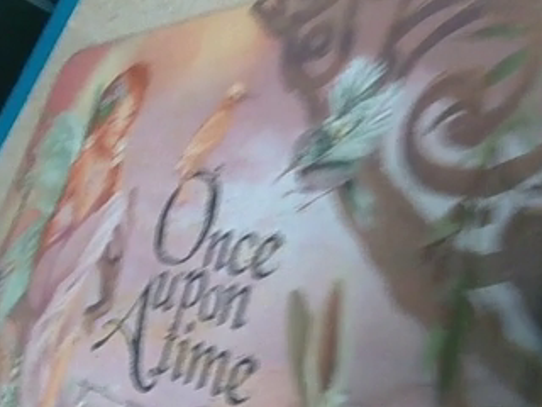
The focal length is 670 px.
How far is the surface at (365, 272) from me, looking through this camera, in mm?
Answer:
130
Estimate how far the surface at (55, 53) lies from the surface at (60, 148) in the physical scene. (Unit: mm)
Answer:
361
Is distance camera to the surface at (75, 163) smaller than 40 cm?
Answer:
yep
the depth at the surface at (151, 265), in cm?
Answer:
19
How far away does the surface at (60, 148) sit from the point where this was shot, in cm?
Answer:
27
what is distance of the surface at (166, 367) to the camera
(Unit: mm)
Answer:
168
